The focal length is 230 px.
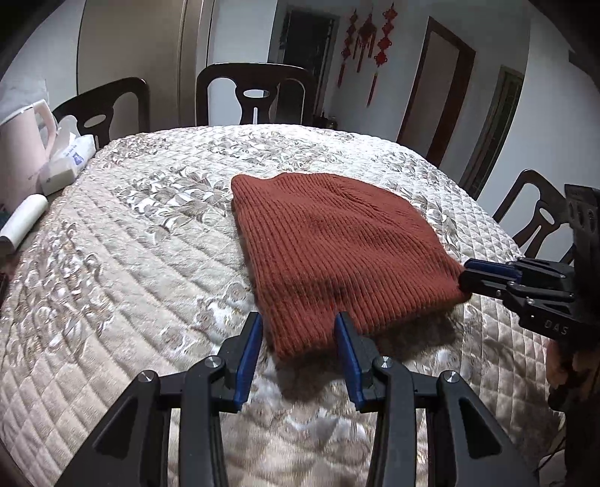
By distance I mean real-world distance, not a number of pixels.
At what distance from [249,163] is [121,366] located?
1.045 feet

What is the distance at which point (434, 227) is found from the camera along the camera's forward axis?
0.289 meters

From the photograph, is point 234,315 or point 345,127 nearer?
point 234,315

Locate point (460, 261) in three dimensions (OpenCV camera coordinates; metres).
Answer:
(0.212, 0.006, 0.244)

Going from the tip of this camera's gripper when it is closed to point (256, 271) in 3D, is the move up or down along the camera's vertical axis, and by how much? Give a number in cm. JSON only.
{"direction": "up", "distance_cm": 2.5}

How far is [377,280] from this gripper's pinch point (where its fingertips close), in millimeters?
58

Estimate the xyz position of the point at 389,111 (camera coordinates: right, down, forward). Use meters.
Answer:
(0.993, -1.563, 1.980)

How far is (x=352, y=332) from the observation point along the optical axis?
100mm

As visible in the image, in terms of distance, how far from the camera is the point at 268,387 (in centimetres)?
12.7

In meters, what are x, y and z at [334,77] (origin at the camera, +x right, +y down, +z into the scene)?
(0.551, -2.628, 2.596)

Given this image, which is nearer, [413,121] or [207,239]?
[207,239]

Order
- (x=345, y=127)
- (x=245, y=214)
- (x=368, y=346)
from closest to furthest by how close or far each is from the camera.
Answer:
(x=368, y=346) < (x=245, y=214) < (x=345, y=127)

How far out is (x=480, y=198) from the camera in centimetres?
115.8

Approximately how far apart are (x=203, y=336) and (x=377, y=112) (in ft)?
9.065

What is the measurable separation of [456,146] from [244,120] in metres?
2.797

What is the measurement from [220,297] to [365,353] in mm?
120

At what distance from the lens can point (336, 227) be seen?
178 millimetres

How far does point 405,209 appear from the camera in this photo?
22.7 cm

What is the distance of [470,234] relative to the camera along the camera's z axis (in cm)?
29.9

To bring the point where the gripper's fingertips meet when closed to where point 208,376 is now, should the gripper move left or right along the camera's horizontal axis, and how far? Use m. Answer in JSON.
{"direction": "left", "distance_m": 0.031}

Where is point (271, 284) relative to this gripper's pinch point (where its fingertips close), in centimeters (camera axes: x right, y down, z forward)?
(-1.5, -1.9, 0.5)

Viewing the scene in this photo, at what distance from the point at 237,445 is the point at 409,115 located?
268.2 cm

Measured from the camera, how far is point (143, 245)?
190 mm

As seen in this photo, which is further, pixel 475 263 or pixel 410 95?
pixel 410 95

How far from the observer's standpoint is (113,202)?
229mm

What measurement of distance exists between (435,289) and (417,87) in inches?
99.41

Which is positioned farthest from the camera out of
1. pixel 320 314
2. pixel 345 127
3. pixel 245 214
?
pixel 345 127
